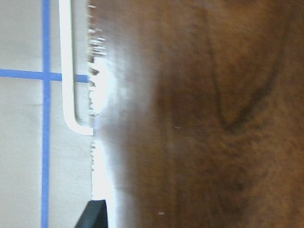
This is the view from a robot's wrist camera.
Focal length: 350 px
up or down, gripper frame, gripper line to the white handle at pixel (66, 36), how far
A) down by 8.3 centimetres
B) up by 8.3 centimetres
B)
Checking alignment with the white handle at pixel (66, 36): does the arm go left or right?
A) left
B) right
A)
